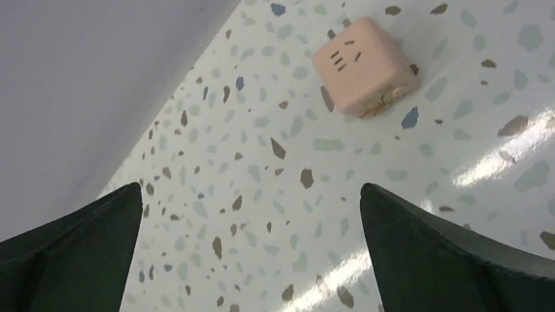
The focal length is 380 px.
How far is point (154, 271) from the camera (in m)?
0.50
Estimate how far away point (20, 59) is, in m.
0.39
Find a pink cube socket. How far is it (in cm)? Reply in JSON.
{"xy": [365, 71], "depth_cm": 28.2}
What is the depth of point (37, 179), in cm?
53.4
